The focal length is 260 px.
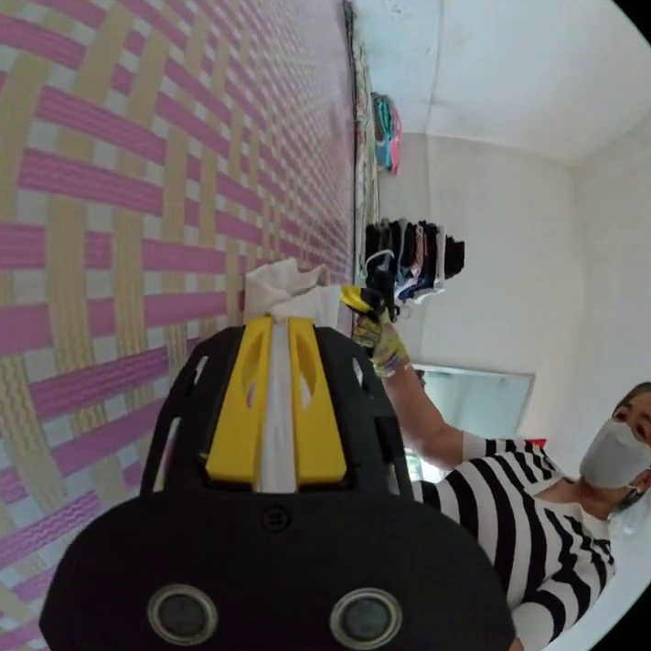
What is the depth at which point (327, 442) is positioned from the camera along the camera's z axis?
0.071 metres

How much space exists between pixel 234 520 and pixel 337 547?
2.3cm

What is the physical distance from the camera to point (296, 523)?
46 millimetres

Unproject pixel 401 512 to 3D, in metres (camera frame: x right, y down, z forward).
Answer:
(0.019, 0.043, 0.050)

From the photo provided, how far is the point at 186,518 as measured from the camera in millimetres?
41

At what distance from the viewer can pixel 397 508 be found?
5.0 cm

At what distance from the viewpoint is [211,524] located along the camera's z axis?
0.137ft

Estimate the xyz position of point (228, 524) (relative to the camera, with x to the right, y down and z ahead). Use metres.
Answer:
(-0.019, 0.043, 0.043)

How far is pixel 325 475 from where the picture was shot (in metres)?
0.063

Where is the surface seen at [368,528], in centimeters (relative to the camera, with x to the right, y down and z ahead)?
(1.1, 4.4, 4.6)

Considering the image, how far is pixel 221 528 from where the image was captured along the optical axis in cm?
4.2

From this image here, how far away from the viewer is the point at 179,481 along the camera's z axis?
0.176 ft

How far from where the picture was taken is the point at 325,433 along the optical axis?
0.241 feet
